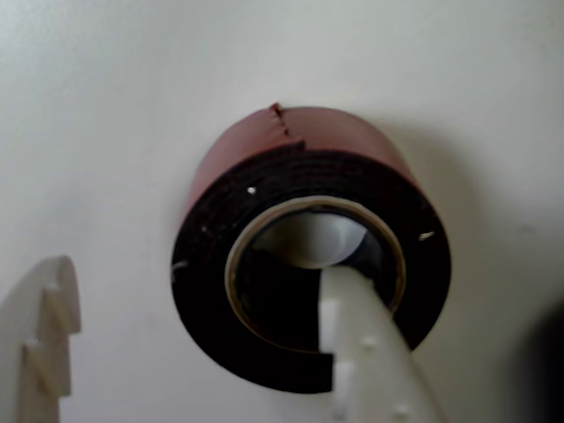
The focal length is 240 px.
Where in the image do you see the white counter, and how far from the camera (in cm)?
(118,101), 12.9 cm

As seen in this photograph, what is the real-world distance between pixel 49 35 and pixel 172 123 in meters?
0.074

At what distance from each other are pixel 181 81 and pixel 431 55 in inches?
5.09

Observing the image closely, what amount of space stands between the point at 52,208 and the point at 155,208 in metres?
0.053

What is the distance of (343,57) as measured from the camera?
5.03 inches

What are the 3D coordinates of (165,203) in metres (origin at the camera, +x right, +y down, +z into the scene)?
(-0.065, -0.004, 0.134)

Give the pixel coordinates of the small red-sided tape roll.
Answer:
(310, 269)

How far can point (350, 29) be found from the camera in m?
0.125

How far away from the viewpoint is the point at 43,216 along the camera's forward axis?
0.128 meters

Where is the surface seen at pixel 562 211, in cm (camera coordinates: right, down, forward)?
(16.5, 0.0, 14.3)

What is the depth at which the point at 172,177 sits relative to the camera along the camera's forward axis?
13.3 cm

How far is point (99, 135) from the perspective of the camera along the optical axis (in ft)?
0.427

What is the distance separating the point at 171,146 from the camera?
0.132 m

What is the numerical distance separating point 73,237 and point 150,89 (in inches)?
3.54

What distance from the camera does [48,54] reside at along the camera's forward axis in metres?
0.123

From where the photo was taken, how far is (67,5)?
0.119 metres
